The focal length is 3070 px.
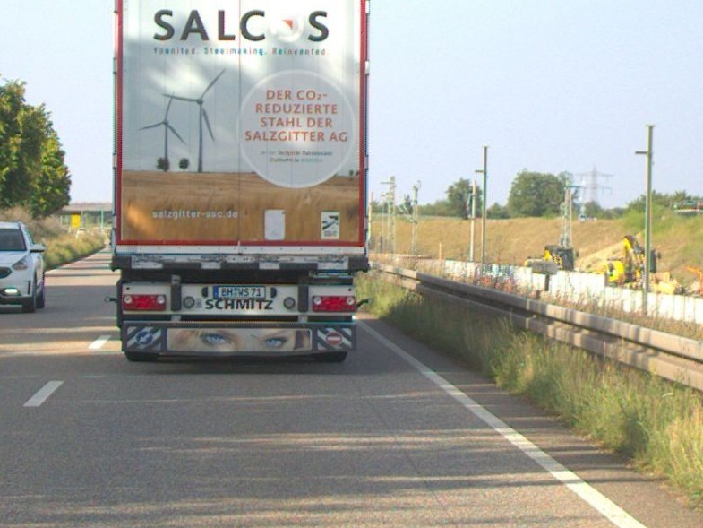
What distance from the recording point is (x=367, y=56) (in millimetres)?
29591

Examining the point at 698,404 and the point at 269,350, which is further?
the point at 269,350

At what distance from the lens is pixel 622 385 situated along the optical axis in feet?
75.1

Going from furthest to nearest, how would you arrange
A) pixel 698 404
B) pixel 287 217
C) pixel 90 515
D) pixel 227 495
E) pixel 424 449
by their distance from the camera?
1. pixel 287 217
2. pixel 424 449
3. pixel 698 404
4. pixel 227 495
5. pixel 90 515

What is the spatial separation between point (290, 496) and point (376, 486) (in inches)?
32.5

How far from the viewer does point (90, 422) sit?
23.4 metres

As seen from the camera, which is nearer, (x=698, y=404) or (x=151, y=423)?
(x=698, y=404)

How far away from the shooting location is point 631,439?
20.8 metres

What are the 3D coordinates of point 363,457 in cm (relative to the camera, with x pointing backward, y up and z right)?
(-2004, -126, 7)

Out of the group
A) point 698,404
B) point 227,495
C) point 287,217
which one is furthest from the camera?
point 287,217

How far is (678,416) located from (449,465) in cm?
150

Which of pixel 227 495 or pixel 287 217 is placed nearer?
pixel 227 495

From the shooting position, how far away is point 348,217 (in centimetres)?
2962

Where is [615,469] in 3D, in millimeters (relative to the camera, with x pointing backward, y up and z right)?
(-19242, -1277, 1654)

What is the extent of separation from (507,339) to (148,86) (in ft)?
17.1

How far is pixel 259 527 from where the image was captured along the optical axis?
15.5 metres

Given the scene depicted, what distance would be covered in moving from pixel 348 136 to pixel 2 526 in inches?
573

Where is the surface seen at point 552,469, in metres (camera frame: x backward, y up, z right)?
(-19.24, -1.28, 1.26)

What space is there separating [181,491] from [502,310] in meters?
20.2

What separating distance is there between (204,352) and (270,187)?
1.71 meters

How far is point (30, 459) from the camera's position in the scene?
1954 cm

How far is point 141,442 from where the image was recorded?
21.4 m

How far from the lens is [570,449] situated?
68.8 feet
